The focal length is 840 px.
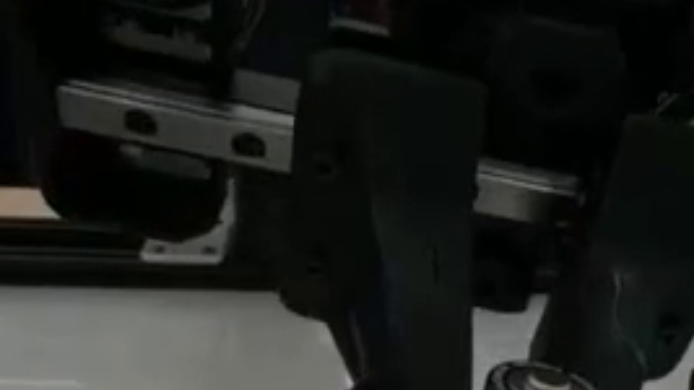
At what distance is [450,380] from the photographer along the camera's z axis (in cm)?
11.2

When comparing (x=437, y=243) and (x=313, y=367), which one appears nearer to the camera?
(x=437, y=243)

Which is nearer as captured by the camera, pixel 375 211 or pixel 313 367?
pixel 375 211

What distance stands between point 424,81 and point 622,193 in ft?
0.12

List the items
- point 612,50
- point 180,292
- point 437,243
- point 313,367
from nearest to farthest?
point 437,243 < point 612,50 < point 313,367 < point 180,292

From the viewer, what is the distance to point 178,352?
0.48 metres

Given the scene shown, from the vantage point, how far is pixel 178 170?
0.18 m

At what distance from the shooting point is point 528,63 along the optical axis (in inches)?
6.23

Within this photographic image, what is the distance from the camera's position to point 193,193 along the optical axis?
18.6 cm

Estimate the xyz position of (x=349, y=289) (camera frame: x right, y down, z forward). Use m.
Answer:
(0.001, 0.016, 0.138)

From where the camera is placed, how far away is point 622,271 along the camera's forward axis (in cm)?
13.7

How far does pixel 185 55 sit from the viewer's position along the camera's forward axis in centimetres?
16.6

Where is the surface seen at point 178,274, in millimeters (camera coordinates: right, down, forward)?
(-106, 52, 557)

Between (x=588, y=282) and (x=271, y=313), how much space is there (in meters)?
0.41

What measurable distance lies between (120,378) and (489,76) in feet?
1.15

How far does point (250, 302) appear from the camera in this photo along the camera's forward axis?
0.55 meters

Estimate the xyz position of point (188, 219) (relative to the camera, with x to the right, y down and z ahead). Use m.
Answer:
(-0.033, 0.006, 0.188)

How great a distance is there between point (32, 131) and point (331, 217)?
6.4 cm

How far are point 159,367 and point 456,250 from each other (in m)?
0.36

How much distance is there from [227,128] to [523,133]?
56 millimetres

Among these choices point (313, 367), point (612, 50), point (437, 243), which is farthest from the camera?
point (313, 367)

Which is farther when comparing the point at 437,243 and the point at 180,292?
the point at 180,292

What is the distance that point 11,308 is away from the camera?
0.52 meters
